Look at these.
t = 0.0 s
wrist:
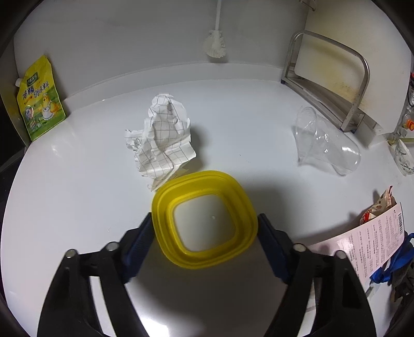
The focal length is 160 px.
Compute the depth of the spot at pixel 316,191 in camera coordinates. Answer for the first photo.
Depth: 5.7 inches.

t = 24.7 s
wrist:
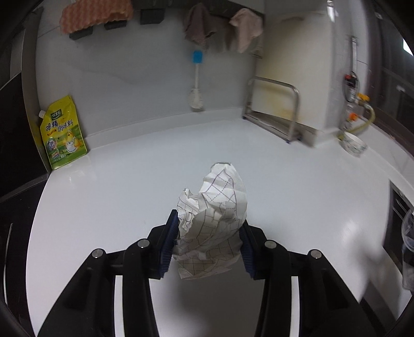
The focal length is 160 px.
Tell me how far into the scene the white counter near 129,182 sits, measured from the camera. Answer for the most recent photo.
Estimated at 10.5 inches.

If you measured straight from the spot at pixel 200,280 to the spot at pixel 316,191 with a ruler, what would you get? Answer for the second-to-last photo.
The distance is about 5.8 inches.

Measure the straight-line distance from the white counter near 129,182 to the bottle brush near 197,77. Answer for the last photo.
About 13.6 inches.

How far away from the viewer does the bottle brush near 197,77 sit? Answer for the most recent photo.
Estimated at 16.0 inches.

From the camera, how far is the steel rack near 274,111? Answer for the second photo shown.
It's about 17.1 inches away.

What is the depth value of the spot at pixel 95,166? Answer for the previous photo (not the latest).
The camera is 6.1 inches from the spot at pixel 95,166.

